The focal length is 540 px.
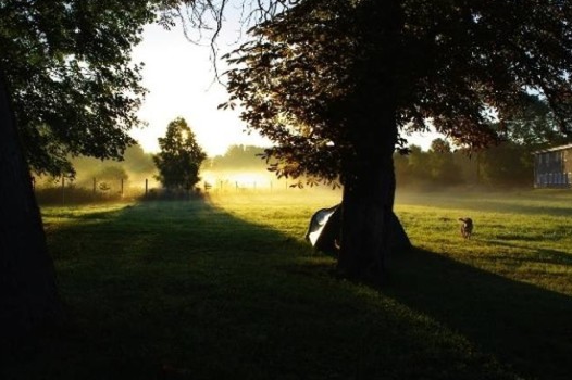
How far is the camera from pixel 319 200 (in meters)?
49.7

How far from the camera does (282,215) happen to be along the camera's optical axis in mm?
26605

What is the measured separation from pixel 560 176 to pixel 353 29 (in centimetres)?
7288

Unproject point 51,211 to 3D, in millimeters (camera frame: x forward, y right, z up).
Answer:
(29051, -12499, -1131)

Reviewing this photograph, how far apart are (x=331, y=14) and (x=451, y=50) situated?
8.02 ft

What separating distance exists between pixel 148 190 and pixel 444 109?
38940 mm

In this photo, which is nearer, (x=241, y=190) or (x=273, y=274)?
(x=273, y=274)

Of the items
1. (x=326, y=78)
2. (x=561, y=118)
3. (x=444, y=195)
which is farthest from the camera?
(x=444, y=195)

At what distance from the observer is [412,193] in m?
67.0

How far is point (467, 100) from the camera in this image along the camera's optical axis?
38.0ft

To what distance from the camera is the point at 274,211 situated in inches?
1159

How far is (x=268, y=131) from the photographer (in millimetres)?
10594

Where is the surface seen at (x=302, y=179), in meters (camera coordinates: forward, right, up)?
(11.53, 0.36, 0.22)

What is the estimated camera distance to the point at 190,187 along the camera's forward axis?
48.2m

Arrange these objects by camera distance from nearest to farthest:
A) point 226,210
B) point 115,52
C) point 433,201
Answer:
1. point 115,52
2. point 226,210
3. point 433,201

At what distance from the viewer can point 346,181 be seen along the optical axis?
1075 cm

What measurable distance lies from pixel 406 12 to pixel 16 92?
45.6 ft

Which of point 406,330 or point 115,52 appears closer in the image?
point 406,330

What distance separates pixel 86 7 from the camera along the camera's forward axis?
1759 cm

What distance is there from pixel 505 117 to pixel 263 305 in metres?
10.0

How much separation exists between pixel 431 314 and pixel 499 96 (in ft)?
24.3

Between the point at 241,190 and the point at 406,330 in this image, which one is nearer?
the point at 406,330

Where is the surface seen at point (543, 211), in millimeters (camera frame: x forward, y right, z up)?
(33636, 15912, -1312)
